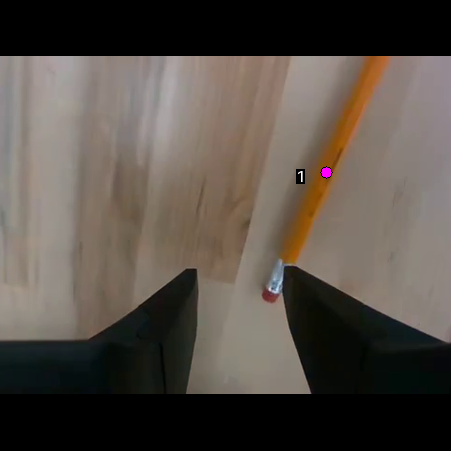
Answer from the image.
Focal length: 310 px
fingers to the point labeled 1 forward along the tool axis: 2.2 centimetres.
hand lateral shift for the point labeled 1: 3.4 centimetres right.
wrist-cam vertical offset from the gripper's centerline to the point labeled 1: 3.5 centimetres up.
